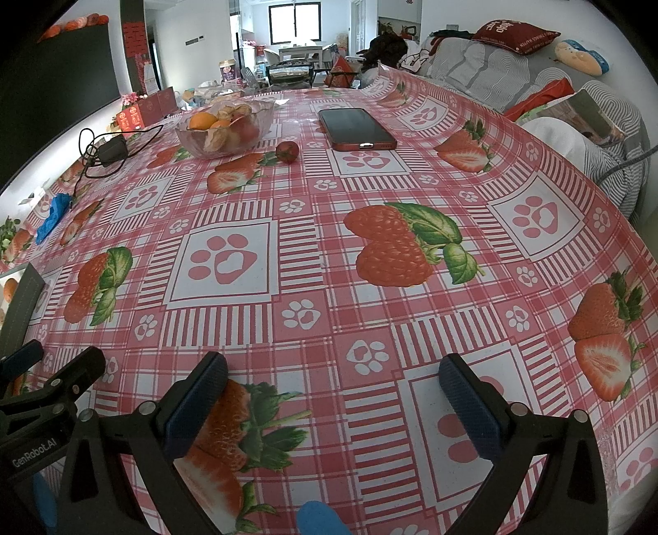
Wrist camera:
Q: For this image, determine the depth of pixel 285,471.
A. 1.7 inches
B. 6.5 inches
C. 3.3 inches
D. 0.8 inches
A: C
Q: For this image, determine the depth of pixel 441,138.
A. 10.4 inches
B. 21.0 inches
A: A
Q: For this image, determine the depth of pixel 498,304.
A. 5.1 inches
B. 11.0 inches
A: A
